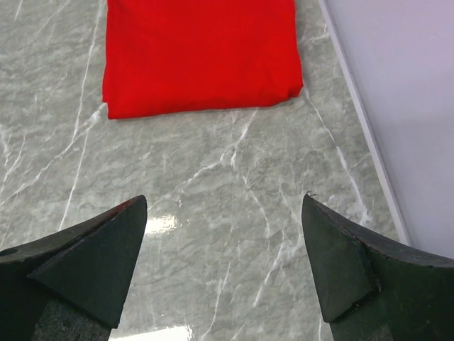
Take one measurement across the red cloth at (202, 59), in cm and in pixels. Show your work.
Physical span: about 26.9 cm
Opposite edges: (106, 59), (299, 59)
Span in pixels = 299 - 106 = 193 px
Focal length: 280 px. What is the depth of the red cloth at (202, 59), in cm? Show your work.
Distance from the camera = focal length * physical span / span in pixels = 280 * 26.9 / 193 = 39.0 cm
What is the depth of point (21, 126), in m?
0.417
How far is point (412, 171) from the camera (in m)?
0.325
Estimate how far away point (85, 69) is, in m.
0.433
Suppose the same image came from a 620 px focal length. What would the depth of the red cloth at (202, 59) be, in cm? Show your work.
Distance from the camera = focal length * physical span / span in pixels = 620 * 26.9 / 193 = 86.4 cm
